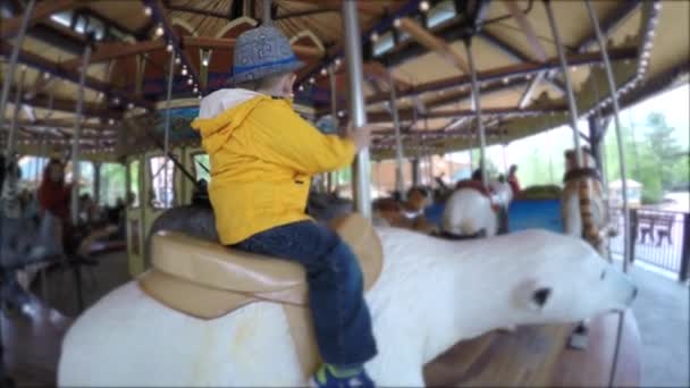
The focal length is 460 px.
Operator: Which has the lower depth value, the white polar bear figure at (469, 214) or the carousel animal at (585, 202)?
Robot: the carousel animal
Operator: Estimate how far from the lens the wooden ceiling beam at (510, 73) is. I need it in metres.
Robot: roughly 4.67 meters
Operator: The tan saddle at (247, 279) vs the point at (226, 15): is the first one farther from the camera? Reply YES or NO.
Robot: YES
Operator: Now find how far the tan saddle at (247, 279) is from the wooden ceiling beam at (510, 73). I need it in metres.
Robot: roughly 4.23 meters
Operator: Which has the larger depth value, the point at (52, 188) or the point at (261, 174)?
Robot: the point at (52, 188)
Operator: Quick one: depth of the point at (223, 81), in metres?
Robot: roughly 0.63 meters
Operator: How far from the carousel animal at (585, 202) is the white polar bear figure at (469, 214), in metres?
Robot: roughly 1.05 meters
